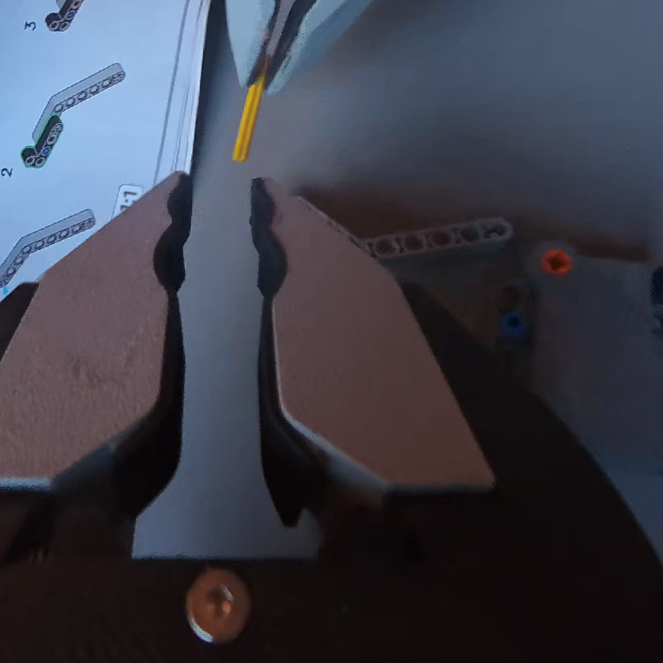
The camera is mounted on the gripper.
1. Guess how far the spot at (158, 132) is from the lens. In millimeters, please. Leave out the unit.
180
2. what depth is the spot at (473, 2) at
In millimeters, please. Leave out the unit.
184
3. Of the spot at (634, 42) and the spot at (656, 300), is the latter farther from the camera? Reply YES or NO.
NO
